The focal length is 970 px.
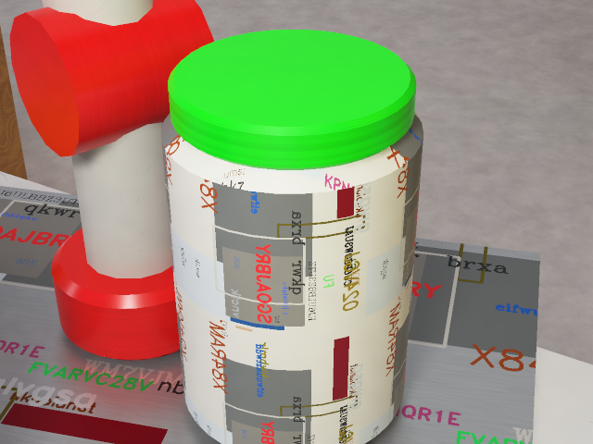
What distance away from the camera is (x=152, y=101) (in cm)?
36.1

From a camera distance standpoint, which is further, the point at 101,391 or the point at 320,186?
the point at 101,391

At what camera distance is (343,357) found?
0.334 metres

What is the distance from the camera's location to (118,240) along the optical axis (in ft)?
1.293

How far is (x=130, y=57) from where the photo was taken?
34.9cm

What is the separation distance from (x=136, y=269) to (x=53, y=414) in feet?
0.219

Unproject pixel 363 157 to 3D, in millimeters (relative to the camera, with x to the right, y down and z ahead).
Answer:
(21, -20, 299)

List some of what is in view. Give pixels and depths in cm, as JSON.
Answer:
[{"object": "jar", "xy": [293, 234], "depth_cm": 30.3}]

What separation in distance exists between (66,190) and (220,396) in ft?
5.769

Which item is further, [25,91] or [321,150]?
[25,91]

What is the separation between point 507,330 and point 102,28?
21.8 cm

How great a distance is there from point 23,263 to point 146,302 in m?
0.109

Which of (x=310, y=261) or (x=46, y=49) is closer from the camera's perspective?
(x=310, y=261)

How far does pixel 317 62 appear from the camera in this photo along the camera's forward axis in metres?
0.329

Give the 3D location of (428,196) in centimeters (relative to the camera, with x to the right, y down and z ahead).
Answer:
(27.5, -5.3, 201.7)

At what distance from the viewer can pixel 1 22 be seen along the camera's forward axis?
9.385 feet

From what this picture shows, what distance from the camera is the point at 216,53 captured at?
33.6 centimetres

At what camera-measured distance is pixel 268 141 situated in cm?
29.0
